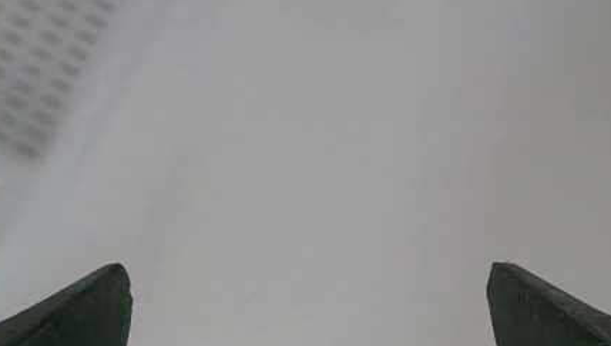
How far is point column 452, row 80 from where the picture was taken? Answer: 34.1 centimetres
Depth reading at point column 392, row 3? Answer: 33.8 centimetres
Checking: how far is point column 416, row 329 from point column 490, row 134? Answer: 11.8 centimetres
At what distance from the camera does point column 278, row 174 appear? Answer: 33.7 centimetres
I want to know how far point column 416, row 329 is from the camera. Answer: 34.5 centimetres
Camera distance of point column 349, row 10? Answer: 33.6 centimetres
